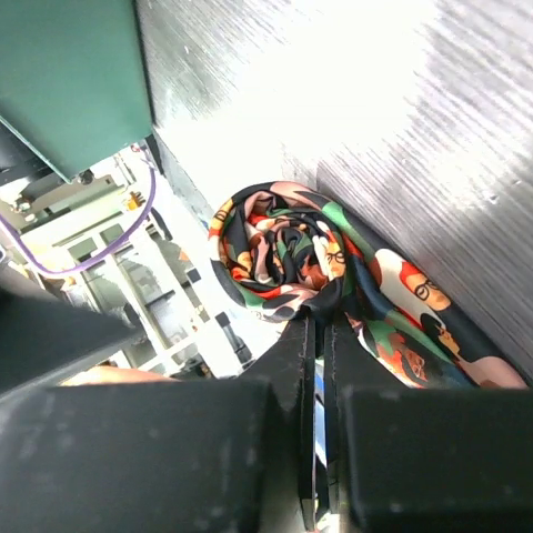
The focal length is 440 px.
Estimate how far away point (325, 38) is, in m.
0.097
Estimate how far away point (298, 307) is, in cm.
12.6
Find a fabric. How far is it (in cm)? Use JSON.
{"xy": [292, 254], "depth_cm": 14.1}
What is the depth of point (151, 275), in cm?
308.6
